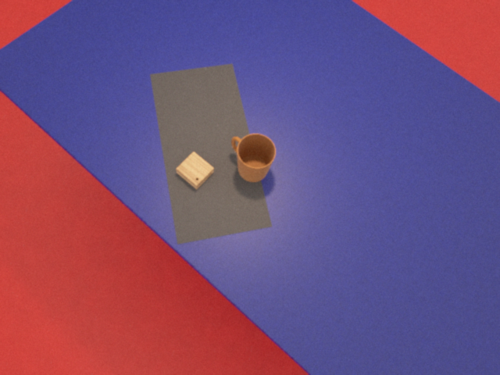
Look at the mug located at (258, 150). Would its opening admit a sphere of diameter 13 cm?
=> Nope
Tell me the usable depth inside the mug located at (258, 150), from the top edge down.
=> 10 cm
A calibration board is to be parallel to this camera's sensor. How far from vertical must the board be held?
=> 67°
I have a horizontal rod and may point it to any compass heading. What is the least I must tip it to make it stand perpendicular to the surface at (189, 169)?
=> 90°
